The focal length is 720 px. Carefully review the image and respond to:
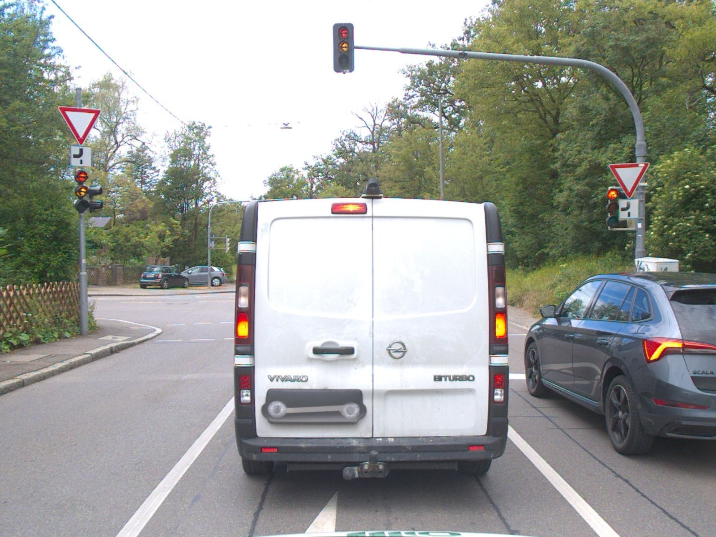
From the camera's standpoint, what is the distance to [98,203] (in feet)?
175

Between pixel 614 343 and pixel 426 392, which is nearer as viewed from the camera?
pixel 426 392

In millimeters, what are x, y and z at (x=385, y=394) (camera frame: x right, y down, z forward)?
(177, 759, 4575)

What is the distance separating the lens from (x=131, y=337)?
50.4 ft

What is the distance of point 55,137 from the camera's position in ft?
58.3

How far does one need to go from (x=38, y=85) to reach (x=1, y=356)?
7.44 meters

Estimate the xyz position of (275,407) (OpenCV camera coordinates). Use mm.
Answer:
(-520, 838, 4576)

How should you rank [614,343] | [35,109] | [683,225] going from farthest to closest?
[683,225]
[35,109]
[614,343]

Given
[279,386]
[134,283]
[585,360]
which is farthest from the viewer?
[134,283]

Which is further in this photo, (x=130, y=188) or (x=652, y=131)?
(x=130, y=188)

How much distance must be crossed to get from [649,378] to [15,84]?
1421 cm

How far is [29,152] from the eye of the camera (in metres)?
17.2

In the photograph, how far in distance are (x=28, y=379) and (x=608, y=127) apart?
19.5 metres

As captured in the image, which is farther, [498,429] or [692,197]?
[692,197]

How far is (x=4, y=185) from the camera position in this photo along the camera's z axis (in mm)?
14758

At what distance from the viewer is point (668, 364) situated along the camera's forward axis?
5471mm

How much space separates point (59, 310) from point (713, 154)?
55.5 feet

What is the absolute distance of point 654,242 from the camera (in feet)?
63.9

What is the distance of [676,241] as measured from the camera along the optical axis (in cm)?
1918

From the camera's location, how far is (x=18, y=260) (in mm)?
14993

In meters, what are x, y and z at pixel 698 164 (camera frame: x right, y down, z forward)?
(9.00, -2.61, 19.01)

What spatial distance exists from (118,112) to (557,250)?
46730mm

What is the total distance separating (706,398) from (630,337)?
888 mm
